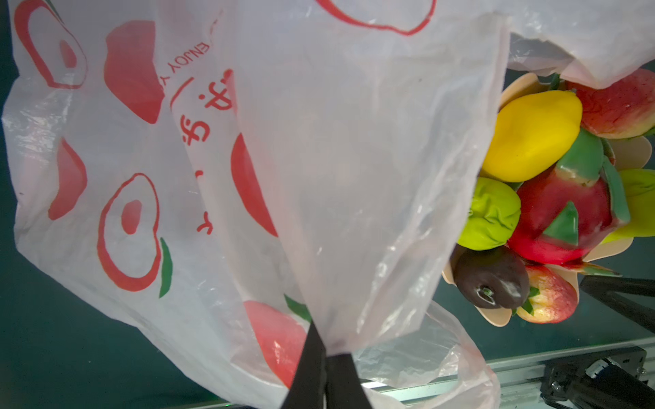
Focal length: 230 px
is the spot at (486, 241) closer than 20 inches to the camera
yes
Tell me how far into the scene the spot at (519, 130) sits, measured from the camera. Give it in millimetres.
~198 millimetres
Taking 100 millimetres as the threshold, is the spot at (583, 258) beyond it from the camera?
yes
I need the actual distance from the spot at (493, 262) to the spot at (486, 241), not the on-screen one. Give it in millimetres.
~32 millimetres
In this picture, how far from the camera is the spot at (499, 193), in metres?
~0.21 metres
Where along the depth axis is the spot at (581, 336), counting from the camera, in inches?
~15 inches
